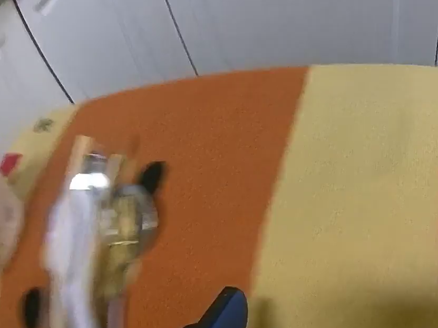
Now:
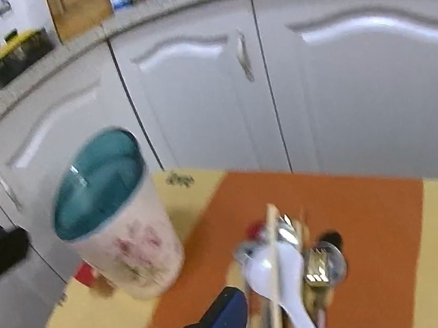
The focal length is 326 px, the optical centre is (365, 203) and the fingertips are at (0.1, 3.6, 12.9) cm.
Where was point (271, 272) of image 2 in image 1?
[63, 236]
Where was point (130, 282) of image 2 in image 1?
out of view
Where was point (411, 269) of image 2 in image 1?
[262, 214]
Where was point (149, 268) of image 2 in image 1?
out of view
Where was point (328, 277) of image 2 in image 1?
[130, 239]
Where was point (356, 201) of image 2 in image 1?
[202, 111]
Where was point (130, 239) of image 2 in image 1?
out of view
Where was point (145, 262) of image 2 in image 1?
out of view
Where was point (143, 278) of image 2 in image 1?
out of view
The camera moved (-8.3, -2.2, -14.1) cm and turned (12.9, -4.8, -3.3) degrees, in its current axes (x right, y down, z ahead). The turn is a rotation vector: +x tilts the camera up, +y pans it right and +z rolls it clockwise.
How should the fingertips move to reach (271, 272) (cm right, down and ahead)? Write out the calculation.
Same point in image 1: (63, 236)
Lens distortion: too large to triangulate
Depth by eye ≈ 27.3 cm
Right of the camera ≈ -8.3 cm
Down from the camera ≈ 6.1 cm
Offset = (right, down, depth) - fingertips = (-8.3, 6.1, 27.3) - (0.1, 3.6, 12.9) = (-8.4, 2.5, 14.4) cm
Would closing now pinch that exact spot? no
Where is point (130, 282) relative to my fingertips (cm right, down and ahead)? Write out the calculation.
Same point in image 1: out of view, so can't triangulate
Depth by eye ≈ 25.3 cm
Right of the camera ≈ -23.2 cm
Down from the camera ≈ 7.8 cm
Offset = (right, down, depth) - fingertips = (-23.2, 7.8, 25.3) - (0.1, 3.6, 12.9) = (-23.3, 4.2, 12.4) cm
Would closing now pinch that exact spot? no
